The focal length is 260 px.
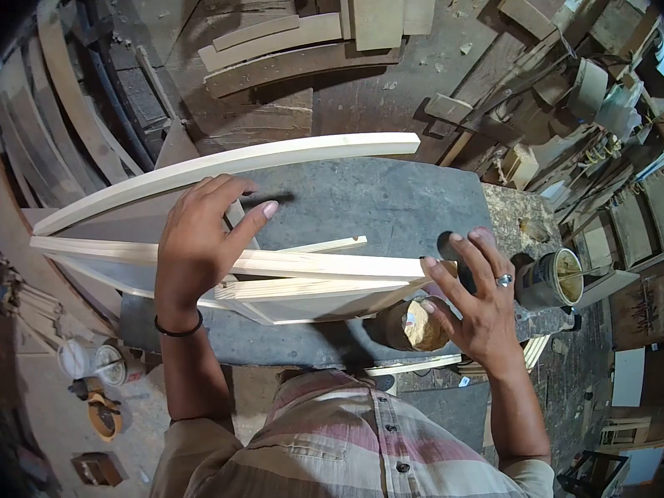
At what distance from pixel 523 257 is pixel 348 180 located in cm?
66.1

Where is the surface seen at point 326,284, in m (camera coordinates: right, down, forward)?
(-0.006, 0.036, 0.264)

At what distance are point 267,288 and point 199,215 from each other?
10.3cm

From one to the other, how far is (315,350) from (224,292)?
38.4 cm

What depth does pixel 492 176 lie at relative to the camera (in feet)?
3.427

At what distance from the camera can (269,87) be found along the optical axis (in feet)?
2.301

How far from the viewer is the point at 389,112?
0.859 metres

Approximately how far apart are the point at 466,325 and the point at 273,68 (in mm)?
708

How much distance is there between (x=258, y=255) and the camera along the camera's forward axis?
0.793 feet

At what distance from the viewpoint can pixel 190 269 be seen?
0.638 feet

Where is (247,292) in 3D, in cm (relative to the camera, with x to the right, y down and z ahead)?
(-8.7, 4.5, 25.6)

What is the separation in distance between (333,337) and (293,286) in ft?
2.631

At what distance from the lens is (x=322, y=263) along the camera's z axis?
0.247 metres

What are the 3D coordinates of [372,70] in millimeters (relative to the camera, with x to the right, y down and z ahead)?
(114, -548, 645)

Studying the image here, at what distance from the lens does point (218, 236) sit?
20.9 cm

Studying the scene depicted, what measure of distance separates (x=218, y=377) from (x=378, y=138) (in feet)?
1.207

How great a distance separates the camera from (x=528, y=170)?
2.868ft

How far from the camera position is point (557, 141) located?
33.06 inches
